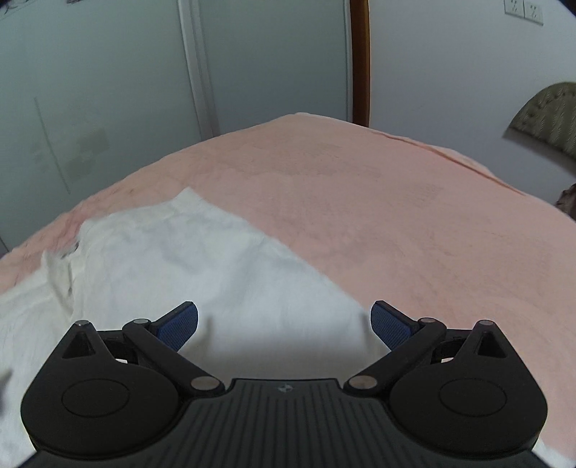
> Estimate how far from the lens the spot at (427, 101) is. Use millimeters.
897 mm
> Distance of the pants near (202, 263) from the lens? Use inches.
8.5 in
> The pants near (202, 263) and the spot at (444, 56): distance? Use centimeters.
112.6 cm
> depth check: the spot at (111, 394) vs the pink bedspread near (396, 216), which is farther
The pink bedspread near (396, 216)
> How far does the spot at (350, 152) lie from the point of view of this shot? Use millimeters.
363 mm
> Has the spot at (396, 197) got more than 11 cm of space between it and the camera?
Yep
